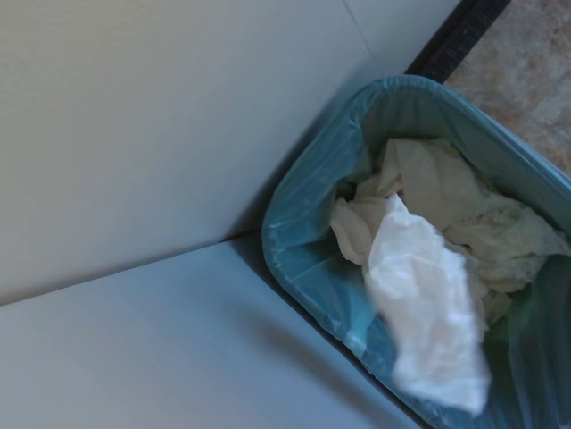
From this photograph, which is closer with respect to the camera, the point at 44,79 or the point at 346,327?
the point at 44,79

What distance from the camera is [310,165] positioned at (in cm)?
52.9

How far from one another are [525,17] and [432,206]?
34.7cm

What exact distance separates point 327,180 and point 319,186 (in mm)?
10

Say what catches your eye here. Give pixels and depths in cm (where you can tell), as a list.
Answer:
- trash bin [299,246]: 61.0 cm
- tissue [428,313]

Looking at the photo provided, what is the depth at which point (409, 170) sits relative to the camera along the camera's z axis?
66.1cm

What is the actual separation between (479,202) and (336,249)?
17.6cm

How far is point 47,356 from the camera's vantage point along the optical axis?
299mm

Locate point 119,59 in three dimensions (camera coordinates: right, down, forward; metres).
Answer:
(-0.079, -0.072, 0.244)

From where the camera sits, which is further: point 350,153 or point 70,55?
point 350,153

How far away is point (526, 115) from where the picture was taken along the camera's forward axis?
0.806 meters

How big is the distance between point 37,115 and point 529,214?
523 mm

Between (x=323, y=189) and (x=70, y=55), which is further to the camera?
(x=323, y=189)

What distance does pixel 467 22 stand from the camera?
768mm

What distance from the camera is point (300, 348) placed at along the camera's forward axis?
1.667 ft

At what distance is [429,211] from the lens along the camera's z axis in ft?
2.143

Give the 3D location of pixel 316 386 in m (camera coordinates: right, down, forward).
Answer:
(0.020, 0.149, 0.473)

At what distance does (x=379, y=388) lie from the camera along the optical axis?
1.799ft
